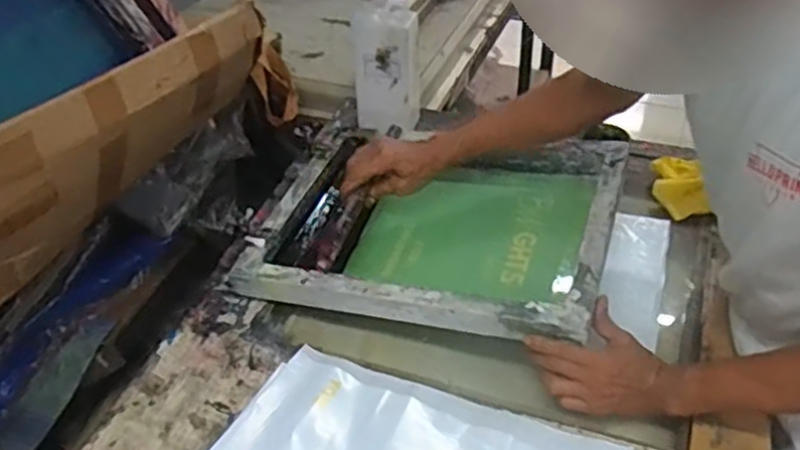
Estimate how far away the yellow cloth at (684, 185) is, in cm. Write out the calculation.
Edge pixels: (667, 155), (683, 221)
True span ≈ 9.8 cm
Apparent span = √((683 - 667)² + (221 - 155)²) = 68 px
Focal length ≈ 710 px
Distance from the camera = focal length · true span / apparent span = 710 · 9.8 / 68 = 102.3 cm
